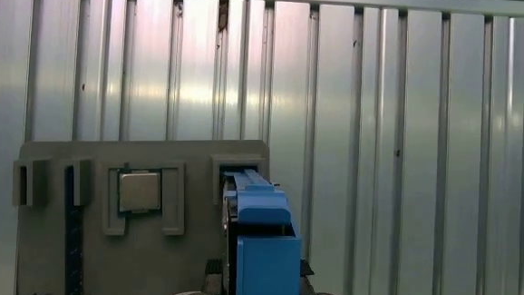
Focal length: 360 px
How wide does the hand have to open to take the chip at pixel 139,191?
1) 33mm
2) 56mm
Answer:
1
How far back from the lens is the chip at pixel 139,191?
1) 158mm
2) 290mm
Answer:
2
